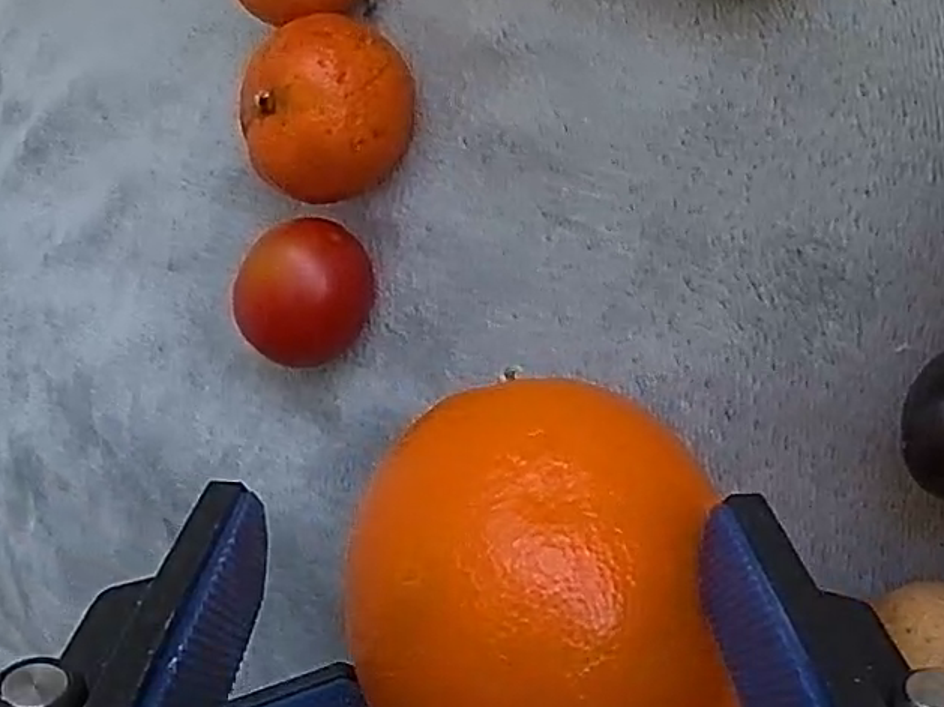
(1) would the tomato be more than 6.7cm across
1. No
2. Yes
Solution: 1
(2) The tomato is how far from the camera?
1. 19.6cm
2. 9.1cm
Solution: 1
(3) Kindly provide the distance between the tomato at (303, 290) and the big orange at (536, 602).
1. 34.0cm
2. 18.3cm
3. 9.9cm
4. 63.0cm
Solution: 3
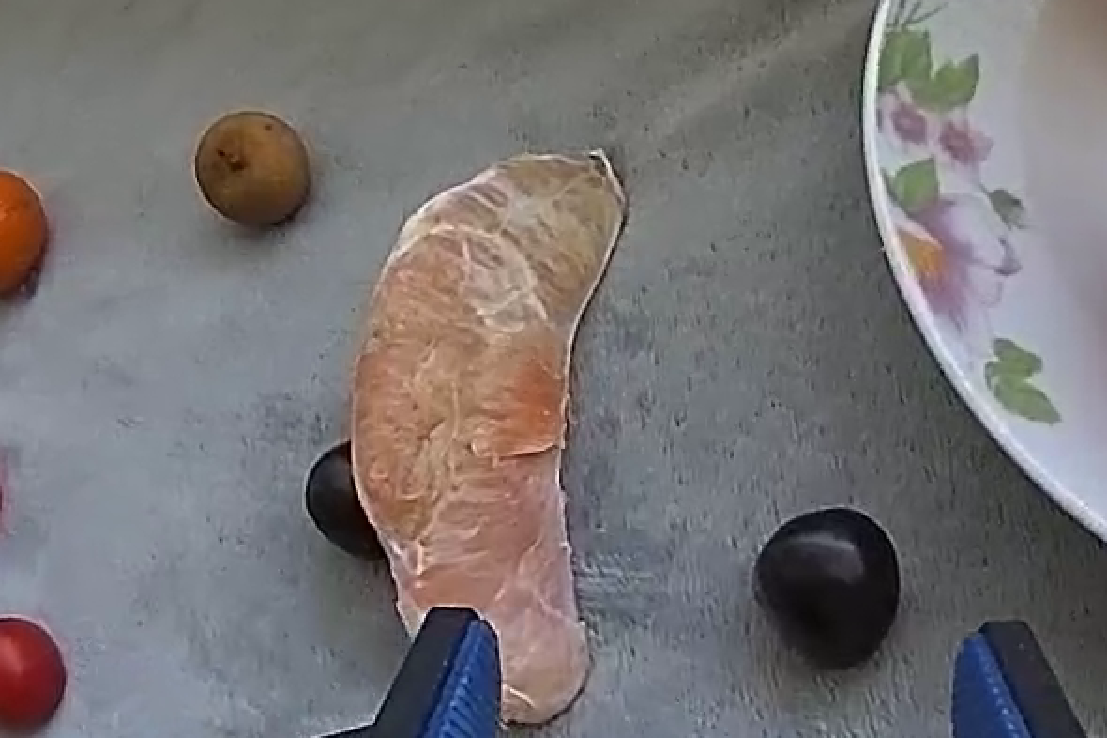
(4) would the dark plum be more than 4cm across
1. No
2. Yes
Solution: 1
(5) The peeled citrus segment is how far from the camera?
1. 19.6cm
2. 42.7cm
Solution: 1
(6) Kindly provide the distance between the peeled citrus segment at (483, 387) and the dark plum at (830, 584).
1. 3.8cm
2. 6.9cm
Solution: 2
